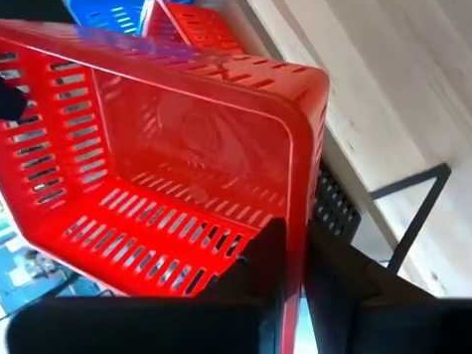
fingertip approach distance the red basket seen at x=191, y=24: 172 millimetres
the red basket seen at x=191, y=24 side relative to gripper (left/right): Left
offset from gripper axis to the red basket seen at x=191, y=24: Left by 70 millimetres and up by 82 millimetres
